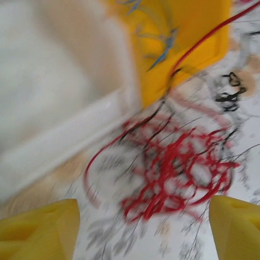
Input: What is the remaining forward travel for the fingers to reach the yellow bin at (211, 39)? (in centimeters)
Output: 15.1 cm more.
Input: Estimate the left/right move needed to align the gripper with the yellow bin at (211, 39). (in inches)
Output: Roughly 2.7 in to the right for the yellow bin at (211, 39).
